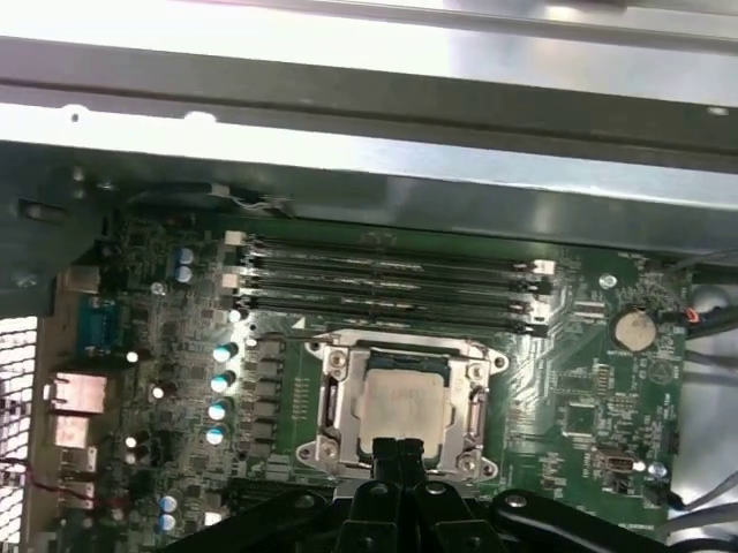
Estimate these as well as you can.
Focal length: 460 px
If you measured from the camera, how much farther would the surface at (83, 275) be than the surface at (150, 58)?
12.5 cm
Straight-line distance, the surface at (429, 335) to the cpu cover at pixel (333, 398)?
5.7 cm
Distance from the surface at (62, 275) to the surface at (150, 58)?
16.3 cm
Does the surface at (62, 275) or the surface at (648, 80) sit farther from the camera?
The surface at (648, 80)
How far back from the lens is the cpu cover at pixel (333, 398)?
22.8 cm
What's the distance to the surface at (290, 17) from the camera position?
25.5 cm
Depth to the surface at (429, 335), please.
23.1 cm
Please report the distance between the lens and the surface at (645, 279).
23.3 cm
